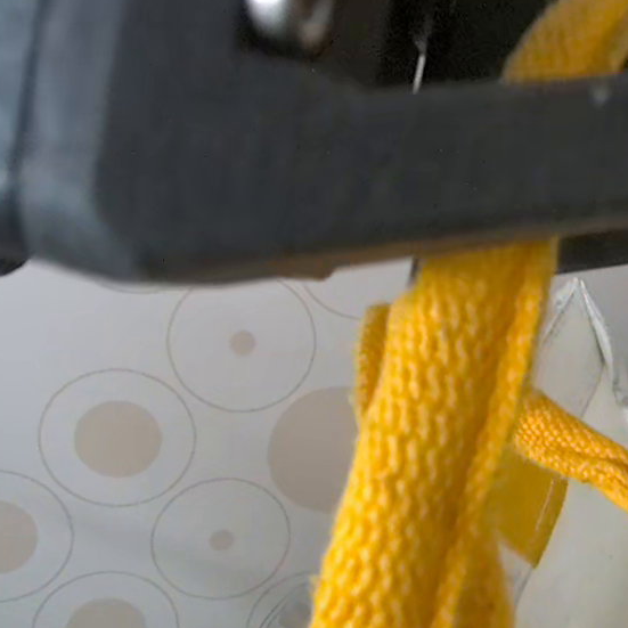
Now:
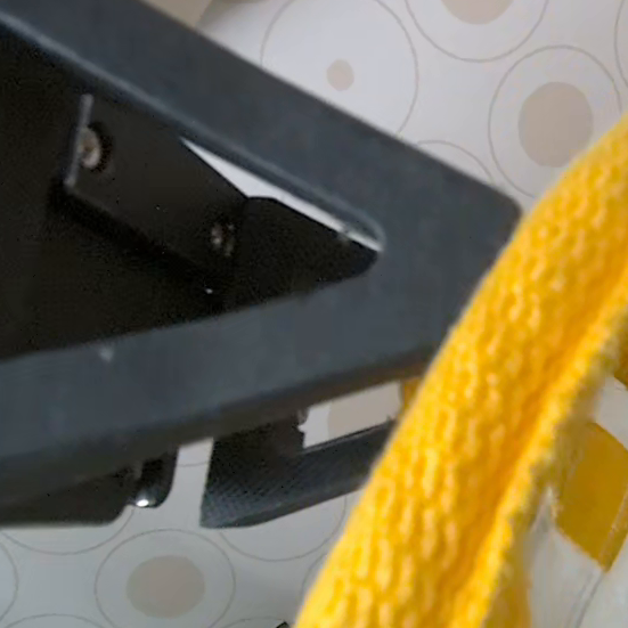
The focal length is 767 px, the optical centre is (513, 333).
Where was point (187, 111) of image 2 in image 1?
moved
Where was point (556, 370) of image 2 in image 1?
moved
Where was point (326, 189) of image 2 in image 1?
moved
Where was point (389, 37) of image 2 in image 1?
hidden
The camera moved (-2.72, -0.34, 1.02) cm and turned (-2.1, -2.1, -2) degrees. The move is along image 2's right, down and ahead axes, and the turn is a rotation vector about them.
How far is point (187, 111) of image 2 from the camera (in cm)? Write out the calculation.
Same point in image 1: it moved, so can't triangulate
Depth by eye ≈ 7.5 cm
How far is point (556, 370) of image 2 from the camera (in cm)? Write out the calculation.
Same point in image 1: it moved, so can't triangulate
Depth by eye ≈ 7.4 cm
